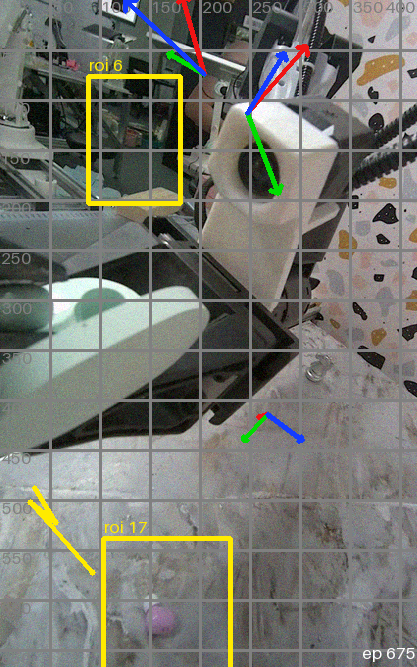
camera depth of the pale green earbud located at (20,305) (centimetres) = 8.8
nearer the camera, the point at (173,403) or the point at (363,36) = point at (173,403)
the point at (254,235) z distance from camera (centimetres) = 13.9
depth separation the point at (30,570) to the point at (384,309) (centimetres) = 35.6
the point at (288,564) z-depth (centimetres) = 33.0
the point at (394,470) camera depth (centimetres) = 44.5
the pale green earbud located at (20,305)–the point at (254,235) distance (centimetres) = 8.9
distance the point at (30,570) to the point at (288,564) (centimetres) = 21.1
